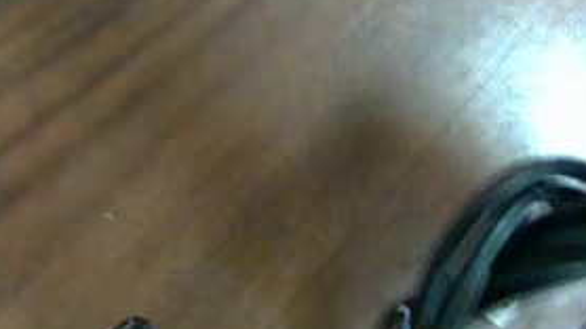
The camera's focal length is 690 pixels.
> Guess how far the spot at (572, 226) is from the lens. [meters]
About 0.128 m
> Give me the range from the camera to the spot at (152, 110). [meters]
About 0.179 m
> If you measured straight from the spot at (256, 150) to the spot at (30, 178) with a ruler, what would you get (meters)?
About 0.059 m
